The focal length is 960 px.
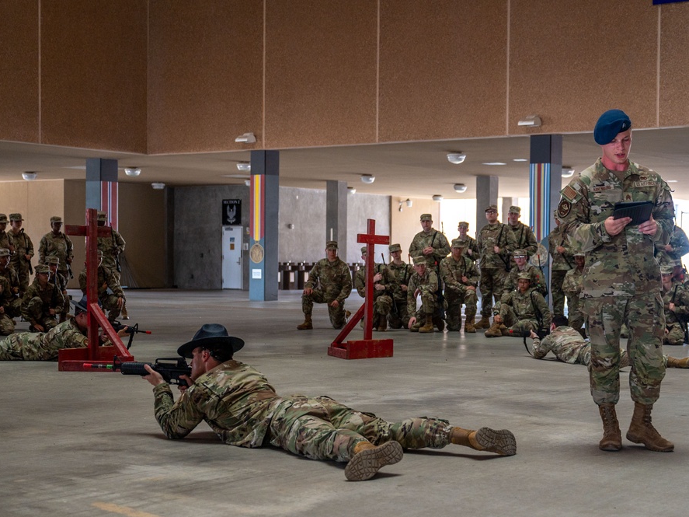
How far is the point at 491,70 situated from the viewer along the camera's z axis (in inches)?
754

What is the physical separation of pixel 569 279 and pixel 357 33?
858 cm

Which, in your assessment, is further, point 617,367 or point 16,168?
point 16,168

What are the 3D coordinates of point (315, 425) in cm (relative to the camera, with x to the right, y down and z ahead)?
(-17, 99, 569)

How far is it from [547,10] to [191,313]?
9.37 metres

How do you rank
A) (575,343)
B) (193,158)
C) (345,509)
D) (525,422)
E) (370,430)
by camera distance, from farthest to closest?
(193,158) > (575,343) > (525,422) > (370,430) > (345,509)

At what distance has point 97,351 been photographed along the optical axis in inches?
423

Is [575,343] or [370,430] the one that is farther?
[575,343]

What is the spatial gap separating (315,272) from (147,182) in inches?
734

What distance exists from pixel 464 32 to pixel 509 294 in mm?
6717

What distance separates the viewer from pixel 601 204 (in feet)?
20.4

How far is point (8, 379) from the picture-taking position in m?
9.84

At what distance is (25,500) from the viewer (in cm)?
484

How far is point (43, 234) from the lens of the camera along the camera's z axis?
3275cm

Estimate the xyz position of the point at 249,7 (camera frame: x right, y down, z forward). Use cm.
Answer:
(-225, -595, 2281)

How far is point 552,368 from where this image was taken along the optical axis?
11.1 meters

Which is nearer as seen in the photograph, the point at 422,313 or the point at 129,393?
the point at 129,393

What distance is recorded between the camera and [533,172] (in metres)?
19.1

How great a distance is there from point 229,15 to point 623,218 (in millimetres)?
18583

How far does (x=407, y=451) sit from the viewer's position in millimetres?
6063

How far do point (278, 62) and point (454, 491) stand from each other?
60.3 feet

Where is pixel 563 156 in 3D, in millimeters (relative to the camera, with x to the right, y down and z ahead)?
(5437, -2526, 23960)

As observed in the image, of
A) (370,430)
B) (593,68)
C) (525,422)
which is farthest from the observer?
(593,68)
